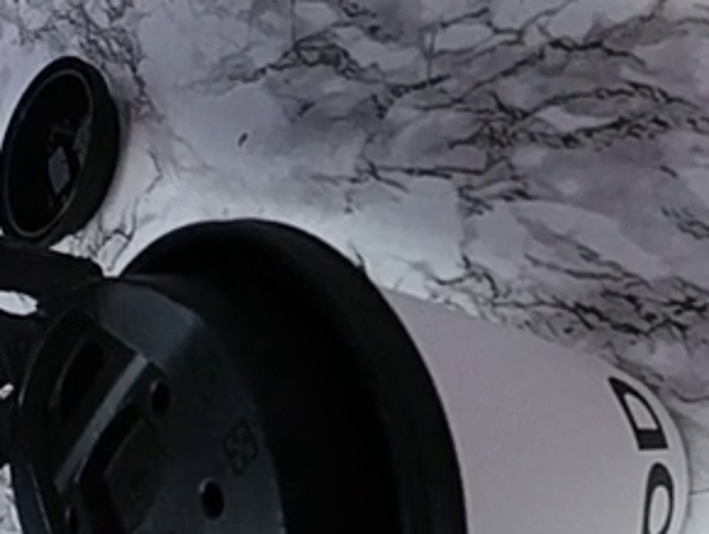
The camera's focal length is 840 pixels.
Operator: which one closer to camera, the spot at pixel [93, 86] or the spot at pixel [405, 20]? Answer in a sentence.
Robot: Between the spot at pixel [405, 20] and the spot at pixel [93, 86], the nearer to the camera turns out to be the spot at pixel [405, 20].
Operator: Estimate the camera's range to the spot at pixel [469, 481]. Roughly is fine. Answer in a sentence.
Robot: The image puts the spot at pixel [469, 481] at a depth of 4 inches.
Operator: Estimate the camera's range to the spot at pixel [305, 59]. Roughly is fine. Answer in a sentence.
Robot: From where the picture was taken, the spot at pixel [305, 59] is about 11 inches away.
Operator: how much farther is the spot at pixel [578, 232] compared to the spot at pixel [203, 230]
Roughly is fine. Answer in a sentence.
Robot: Depth-wise, the spot at pixel [578, 232] exceeds the spot at pixel [203, 230] by 4 inches.
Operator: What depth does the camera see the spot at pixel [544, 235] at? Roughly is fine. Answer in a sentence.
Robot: Looking through the camera, the spot at pixel [544, 235] is about 8 inches away.
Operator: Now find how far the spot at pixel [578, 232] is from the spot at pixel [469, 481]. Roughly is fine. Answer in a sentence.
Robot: The direct distance between the spot at pixel [469, 481] and the spot at pixel [578, 232] works out to 5 inches.
